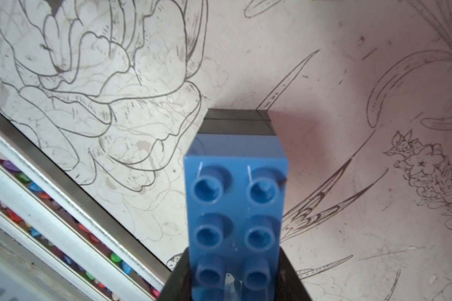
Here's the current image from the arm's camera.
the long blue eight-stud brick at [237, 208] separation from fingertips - 4 cm
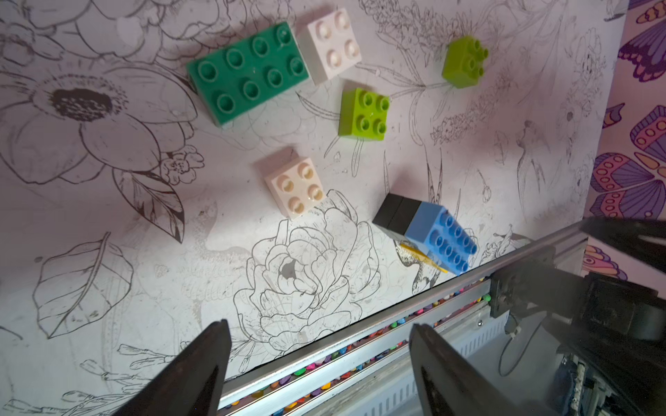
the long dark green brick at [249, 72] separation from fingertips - 13 cm
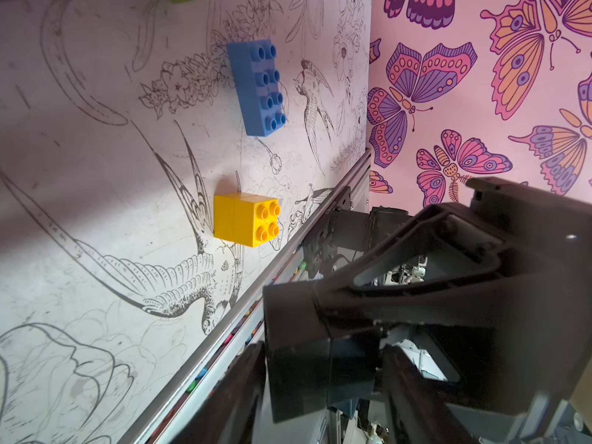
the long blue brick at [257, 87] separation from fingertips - 18 cm
